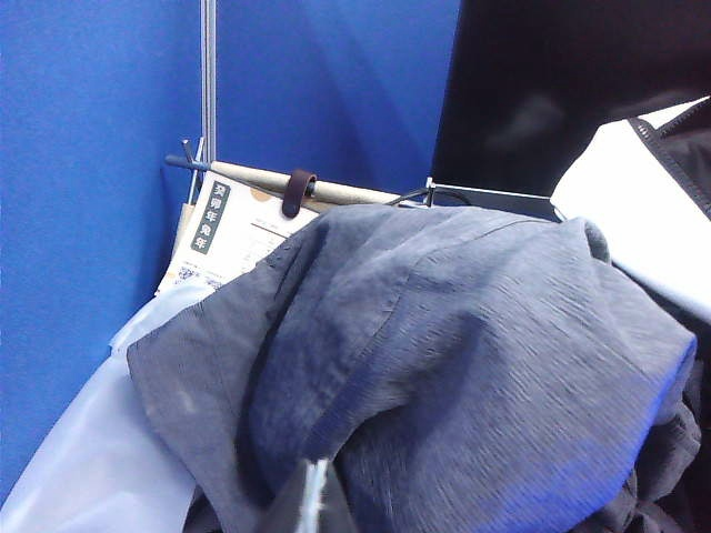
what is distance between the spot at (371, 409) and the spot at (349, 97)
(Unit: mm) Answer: 445 millimetres.
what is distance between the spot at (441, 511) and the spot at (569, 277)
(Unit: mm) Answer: 86 millimetres.
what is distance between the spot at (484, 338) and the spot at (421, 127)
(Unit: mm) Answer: 449 millimetres.
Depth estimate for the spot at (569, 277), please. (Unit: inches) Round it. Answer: 7 inches.
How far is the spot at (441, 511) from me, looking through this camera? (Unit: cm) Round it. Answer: 15 centimetres.
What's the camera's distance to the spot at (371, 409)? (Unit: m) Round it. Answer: 0.19 metres.
